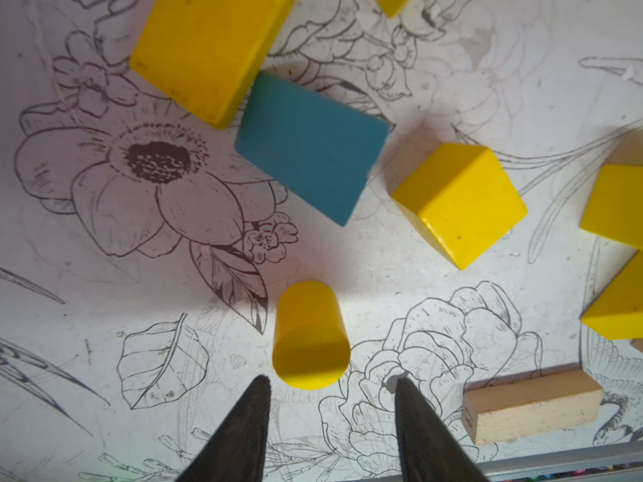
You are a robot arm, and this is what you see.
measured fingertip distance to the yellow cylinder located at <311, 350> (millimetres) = 16
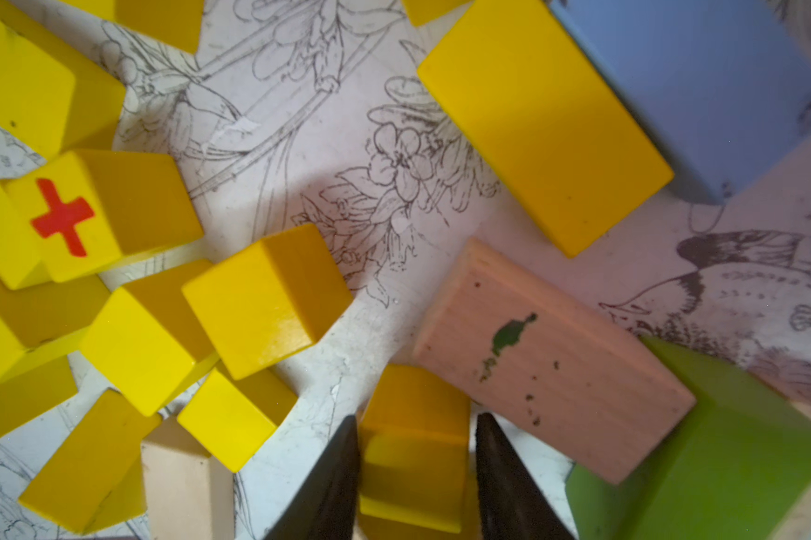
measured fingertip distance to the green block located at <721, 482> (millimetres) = 73
